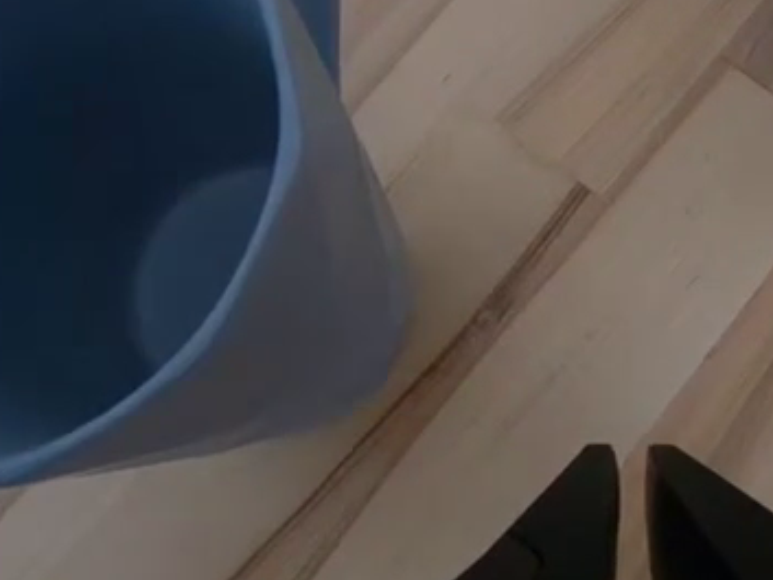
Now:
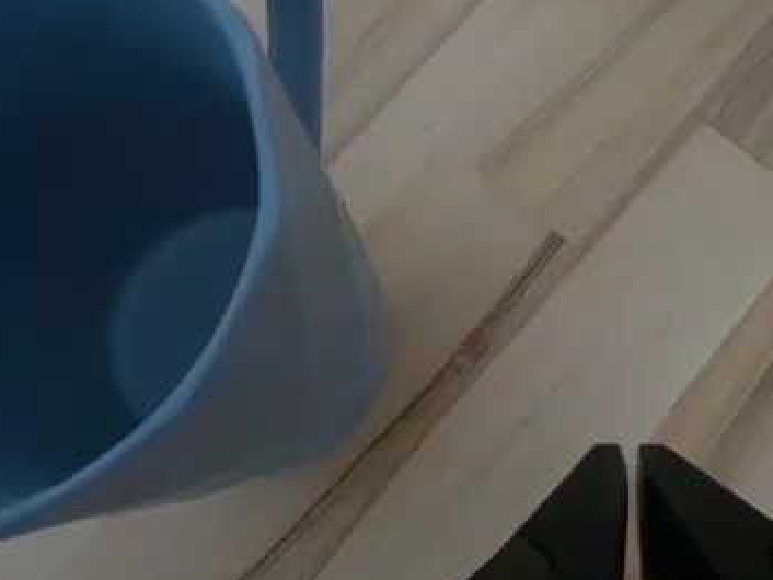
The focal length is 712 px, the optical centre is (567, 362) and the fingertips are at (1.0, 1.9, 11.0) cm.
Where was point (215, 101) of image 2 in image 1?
[233, 41]
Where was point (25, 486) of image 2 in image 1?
[34, 435]
